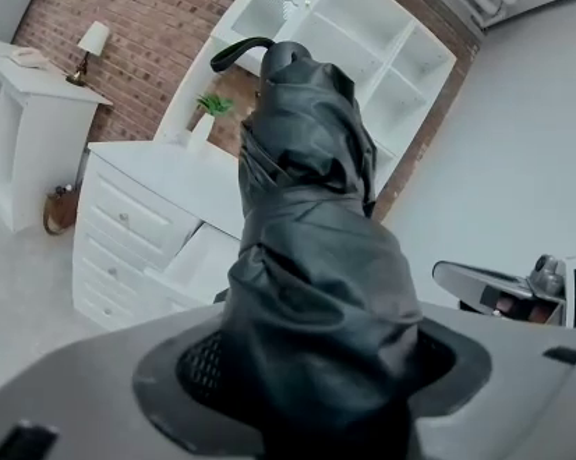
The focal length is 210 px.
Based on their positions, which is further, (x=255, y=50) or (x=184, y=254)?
(x=255, y=50)

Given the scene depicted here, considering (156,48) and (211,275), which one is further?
(156,48)

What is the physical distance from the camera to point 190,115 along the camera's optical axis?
940mm

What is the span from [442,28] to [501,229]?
1.417 m

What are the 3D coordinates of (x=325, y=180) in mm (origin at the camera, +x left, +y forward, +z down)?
(-17, 92, -22)

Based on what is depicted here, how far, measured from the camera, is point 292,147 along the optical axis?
0.091 metres

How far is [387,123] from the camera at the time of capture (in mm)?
1007

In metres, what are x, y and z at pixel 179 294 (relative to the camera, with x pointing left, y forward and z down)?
(0.188, 0.351, 0.115)

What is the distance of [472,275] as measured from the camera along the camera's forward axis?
0.532ft

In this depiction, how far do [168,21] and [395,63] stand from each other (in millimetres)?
1368

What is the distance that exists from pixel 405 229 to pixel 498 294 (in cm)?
109.9

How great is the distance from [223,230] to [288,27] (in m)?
0.826

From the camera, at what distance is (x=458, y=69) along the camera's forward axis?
3.027 ft

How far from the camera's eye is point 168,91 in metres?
0.971

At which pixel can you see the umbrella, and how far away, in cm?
(313, 247), 7.9 cm

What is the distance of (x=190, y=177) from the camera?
2.343ft

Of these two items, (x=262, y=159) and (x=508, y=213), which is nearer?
(x=262, y=159)

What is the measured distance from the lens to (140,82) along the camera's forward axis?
0.934m
